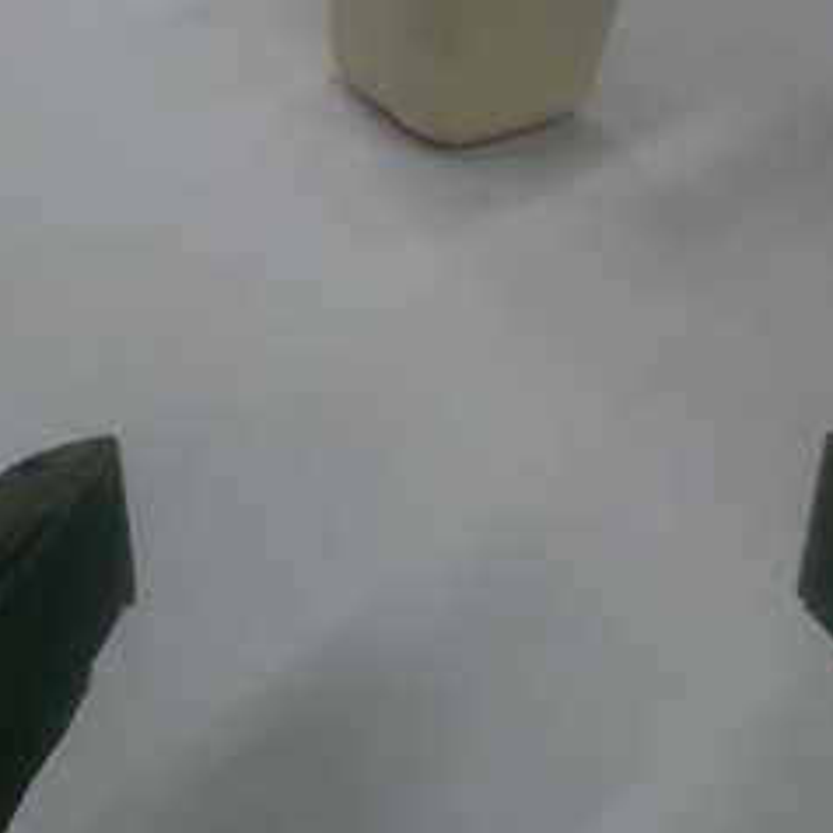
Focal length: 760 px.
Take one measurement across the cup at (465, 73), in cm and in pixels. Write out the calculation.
Actual size ≈ 9.3 cm
Endpoints: (337, 73), (596, 73)
Size in the image = 596 − 337 = 259 px
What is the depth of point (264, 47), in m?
0.303
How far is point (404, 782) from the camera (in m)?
0.131
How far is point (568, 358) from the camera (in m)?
0.203
